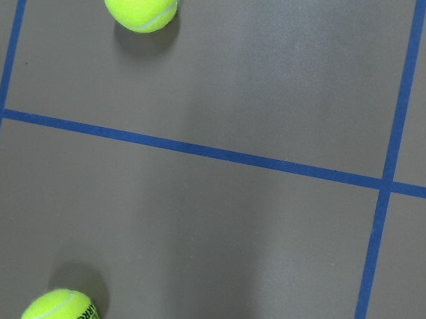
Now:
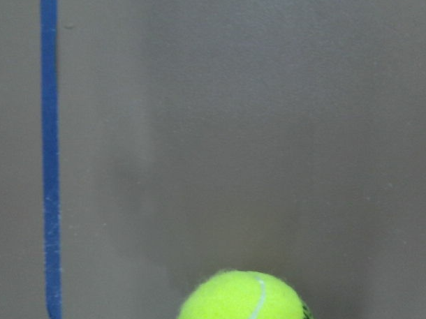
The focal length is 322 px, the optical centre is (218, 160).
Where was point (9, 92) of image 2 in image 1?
out of view
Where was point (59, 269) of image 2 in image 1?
out of view
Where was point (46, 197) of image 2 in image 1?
out of view
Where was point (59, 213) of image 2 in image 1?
out of view
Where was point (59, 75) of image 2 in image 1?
out of view
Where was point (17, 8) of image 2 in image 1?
out of view
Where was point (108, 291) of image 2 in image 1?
out of view
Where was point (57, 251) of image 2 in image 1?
out of view
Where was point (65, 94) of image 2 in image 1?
out of view
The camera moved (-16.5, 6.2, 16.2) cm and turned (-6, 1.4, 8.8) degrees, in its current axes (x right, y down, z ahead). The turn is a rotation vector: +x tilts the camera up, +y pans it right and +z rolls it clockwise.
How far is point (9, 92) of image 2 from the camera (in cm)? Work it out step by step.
Same point in image 1: out of view, so can't triangulate
Estimated depth ≈ 18.8 cm
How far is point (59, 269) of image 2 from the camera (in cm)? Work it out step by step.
Same point in image 1: out of view, so can't triangulate
Estimated depth ≈ 19.6 cm
